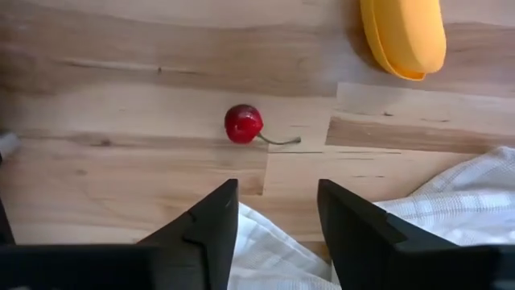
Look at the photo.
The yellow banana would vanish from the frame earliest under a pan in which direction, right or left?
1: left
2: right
1: left
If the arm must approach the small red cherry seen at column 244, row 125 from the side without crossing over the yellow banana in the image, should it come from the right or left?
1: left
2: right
1: left
